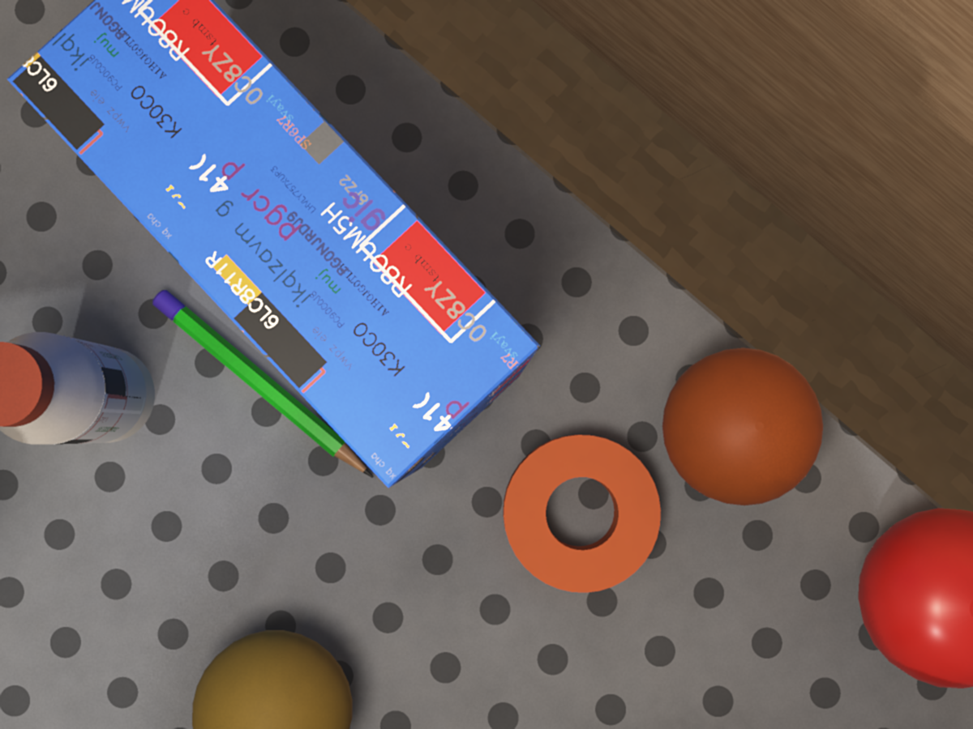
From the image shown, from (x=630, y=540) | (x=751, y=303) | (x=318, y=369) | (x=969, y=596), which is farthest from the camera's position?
(x=751, y=303)

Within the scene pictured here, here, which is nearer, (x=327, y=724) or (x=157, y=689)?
(x=327, y=724)

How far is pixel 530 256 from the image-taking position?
57.0 cm

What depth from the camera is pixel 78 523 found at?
22.14 inches

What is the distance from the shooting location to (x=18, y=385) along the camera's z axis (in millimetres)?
439

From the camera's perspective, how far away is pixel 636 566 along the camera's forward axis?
543 millimetres

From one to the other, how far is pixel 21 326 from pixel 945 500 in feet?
3.10

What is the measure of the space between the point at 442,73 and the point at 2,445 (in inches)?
30.55

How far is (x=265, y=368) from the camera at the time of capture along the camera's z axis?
0.57 metres

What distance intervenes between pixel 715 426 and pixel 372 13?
0.86 meters

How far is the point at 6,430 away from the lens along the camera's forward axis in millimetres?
467

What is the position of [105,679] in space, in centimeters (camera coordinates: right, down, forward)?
(-17.1, 14.1, 55.9)

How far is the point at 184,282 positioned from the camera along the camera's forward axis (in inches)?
22.38

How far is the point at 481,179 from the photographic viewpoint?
57.2cm

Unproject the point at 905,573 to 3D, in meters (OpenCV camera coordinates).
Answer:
(0.170, 0.085, 0.506)

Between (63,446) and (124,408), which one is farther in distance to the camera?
(63,446)

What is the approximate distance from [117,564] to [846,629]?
33.0 centimetres
